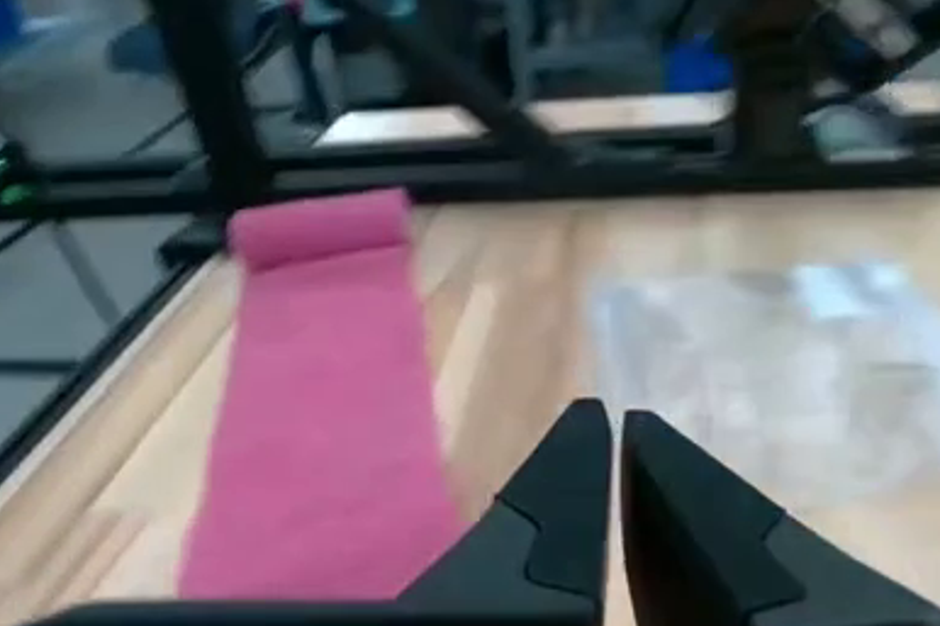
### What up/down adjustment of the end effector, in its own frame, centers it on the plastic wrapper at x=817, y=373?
down 0.096 m

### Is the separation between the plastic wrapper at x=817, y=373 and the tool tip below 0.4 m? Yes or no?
yes

